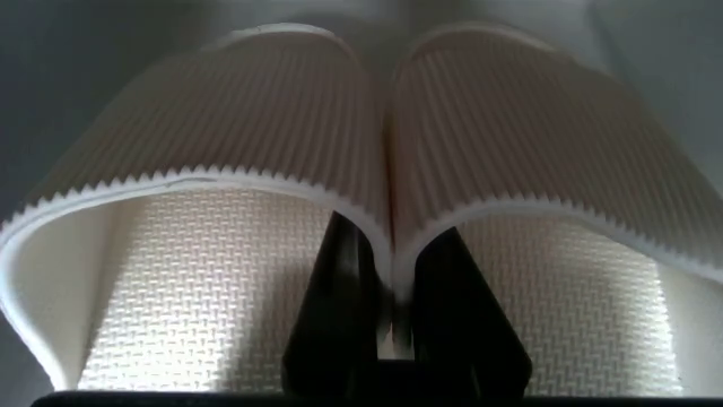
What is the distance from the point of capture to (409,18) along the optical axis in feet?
0.78

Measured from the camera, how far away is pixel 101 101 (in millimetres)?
244

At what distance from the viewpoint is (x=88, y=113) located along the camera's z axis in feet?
0.77

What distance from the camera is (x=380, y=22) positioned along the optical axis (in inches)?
9.36

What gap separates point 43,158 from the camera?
216 mm

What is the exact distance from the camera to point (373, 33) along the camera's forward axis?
24.0 cm
